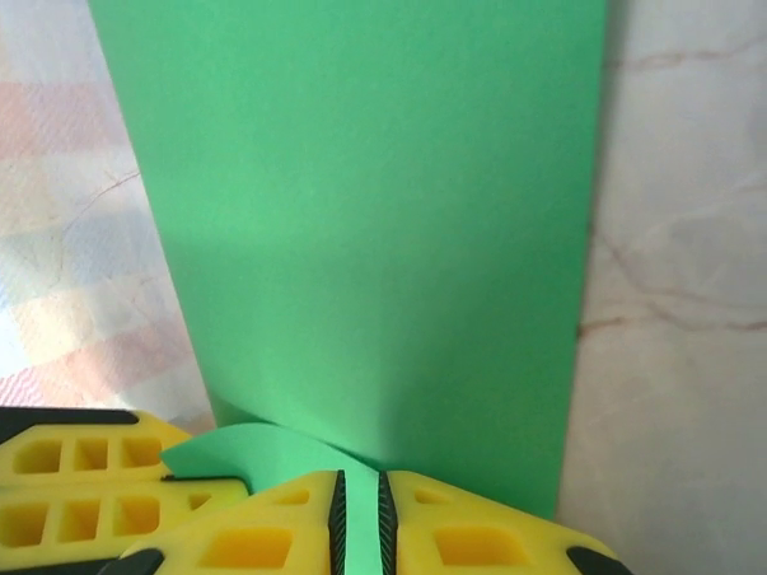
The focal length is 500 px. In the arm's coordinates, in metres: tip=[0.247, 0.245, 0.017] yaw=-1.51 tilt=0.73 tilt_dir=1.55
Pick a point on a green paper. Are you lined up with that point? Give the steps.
Green paper: pixel (366, 168)
Spot straight below the gripper: (387, 474)
Gap right in the picture ≈ -0.005 m
Gap up in the picture ≈ 0.057 m
Picture right, in the arm's axes = (cos(yaw), sin(yaw)) = (cos(-1.51), sin(-1.51)) = (0.061, -0.998)
Picture up, in the arm's axes = (-sin(yaw), cos(yaw)) = (0.998, 0.061)
Move = gap right × picture right + gap up × picture up = -0.005 × (0.061, -0.998) + 0.057 × (0.998, 0.061) = (0.057, 0.008) m
Target = tip + move = (0.247, 0.245) + (0.057, 0.008) = (0.304, 0.253) m
Distance to move = √(0.057² + 0.008²) = 0.058 m
Lined up (within 0.02 m)? 0.058 ≥ 0.02, so no
